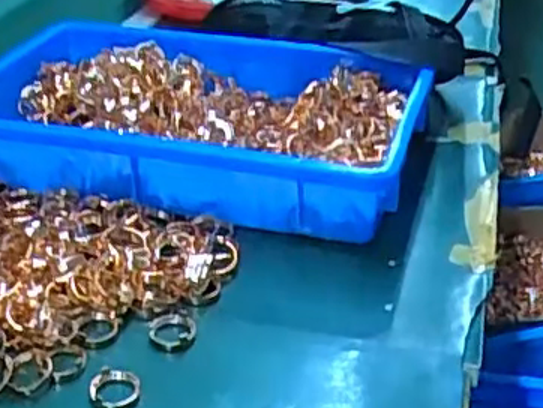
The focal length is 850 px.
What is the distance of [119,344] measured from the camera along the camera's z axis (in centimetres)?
48.1

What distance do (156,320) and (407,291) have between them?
0.162 m

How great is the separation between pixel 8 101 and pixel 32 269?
0.244m

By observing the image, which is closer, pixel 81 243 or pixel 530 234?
pixel 81 243

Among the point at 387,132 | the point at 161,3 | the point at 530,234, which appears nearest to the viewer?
the point at 387,132

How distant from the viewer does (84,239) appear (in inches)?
20.87

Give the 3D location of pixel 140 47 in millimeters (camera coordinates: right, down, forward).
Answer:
(-113, -135, 729)

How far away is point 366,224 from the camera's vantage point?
0.577 m

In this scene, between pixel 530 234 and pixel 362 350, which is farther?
pixel 530 234

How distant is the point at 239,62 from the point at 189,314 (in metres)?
0.295

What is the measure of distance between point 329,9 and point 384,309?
0.357 metres

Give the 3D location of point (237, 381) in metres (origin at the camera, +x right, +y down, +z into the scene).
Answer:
(-0.018, 0.097, 0.458)

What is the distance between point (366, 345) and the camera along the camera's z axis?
48.6 cm

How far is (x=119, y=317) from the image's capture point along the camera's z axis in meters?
0.494

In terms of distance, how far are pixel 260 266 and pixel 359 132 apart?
17.9cm

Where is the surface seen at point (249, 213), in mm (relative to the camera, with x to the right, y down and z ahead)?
(-15, 7, 584)

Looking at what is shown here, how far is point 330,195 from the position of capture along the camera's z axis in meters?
0.554

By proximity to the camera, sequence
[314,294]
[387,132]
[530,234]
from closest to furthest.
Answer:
[314,294] → [387,132] → [530,234]

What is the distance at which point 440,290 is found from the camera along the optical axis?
0.544 meters

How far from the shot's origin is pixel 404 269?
22.28 inches

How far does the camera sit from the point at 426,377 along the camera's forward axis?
0.470m

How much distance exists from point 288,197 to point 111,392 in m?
0.186

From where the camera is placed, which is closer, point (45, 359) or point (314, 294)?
point (45, 359)
